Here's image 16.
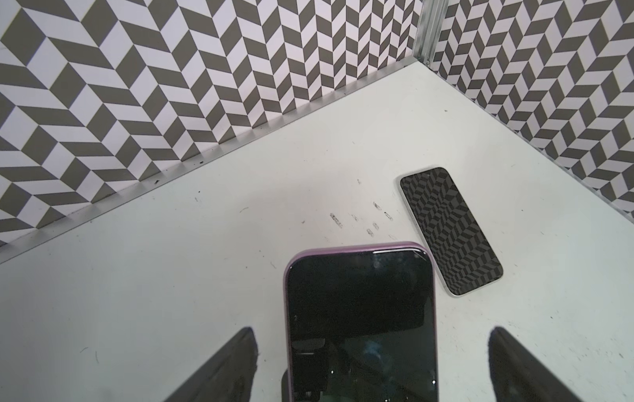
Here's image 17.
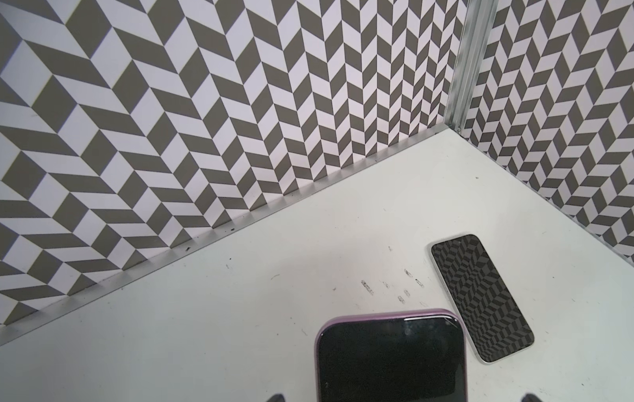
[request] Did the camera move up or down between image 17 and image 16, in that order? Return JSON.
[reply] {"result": "down"}
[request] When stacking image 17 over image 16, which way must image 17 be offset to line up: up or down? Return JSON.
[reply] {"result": "up"}
